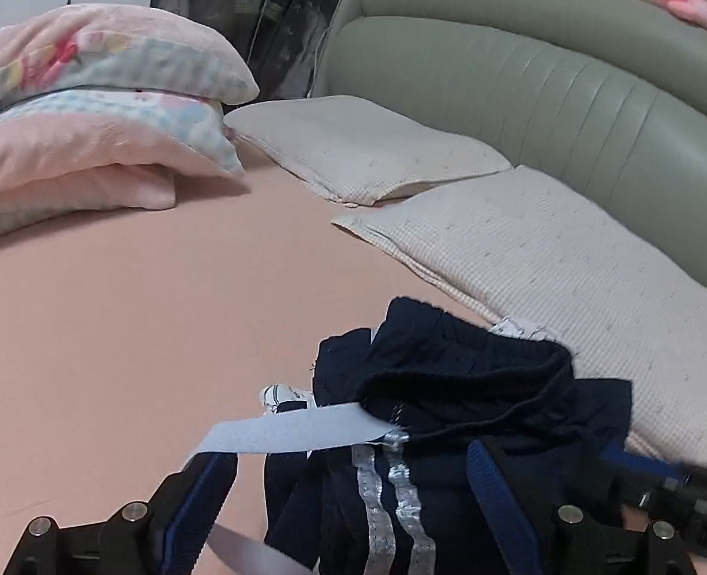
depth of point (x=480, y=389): 15.1 cm
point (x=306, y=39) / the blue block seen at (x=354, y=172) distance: not in frame
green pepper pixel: no green pepper in view
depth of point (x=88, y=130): 32.7 cm
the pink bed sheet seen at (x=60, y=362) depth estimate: 22.8 cm
